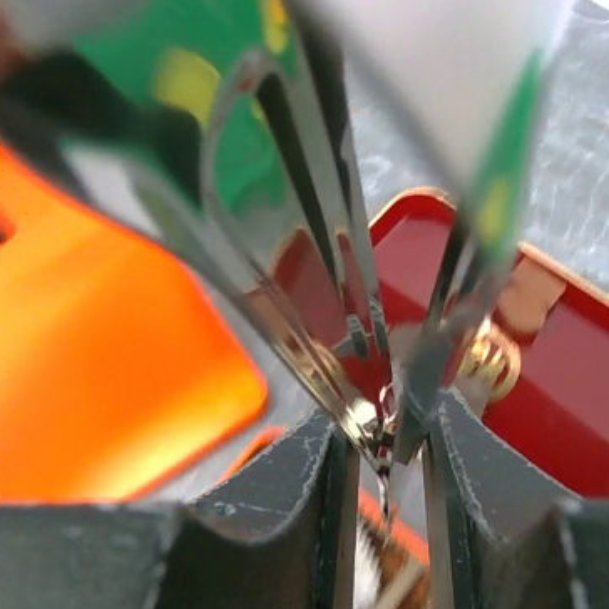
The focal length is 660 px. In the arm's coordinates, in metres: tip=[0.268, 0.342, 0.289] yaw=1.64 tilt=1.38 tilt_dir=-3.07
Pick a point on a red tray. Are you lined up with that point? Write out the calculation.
Red tray: pixel (591, 409)
Where the gripper would land if lowered vertically: (389, 549)
Offset right in the picture ~ 0.132 m
Offset up in the picture ~ 0.091 m
Picture right, in the arm's axes = (cos(yaw), sin(yaw)) = (cos(1.64), sin(1.64)) = (-0.069, 0.998)
Picture up, in the arm's axes = (-sin(yaw), cos(yaw)) = (-0.998, -0.069)
Move = offset right * picture right + offset up * picture up = 0.132 * (-0.069, 0.998) + 0.091 * (-0.998, -0.069) = (-0.100, 0.125) m
Goal = tip + move = (0.268, 0.342) + (-0.100, 0.125) = (0.168, 0.467) m
Distance to move = sqrt((-0.100)**2 + 0.125**2) = 0.160 m
Lined up (within 0.02 m)? 0.160 >= 0.02, so no
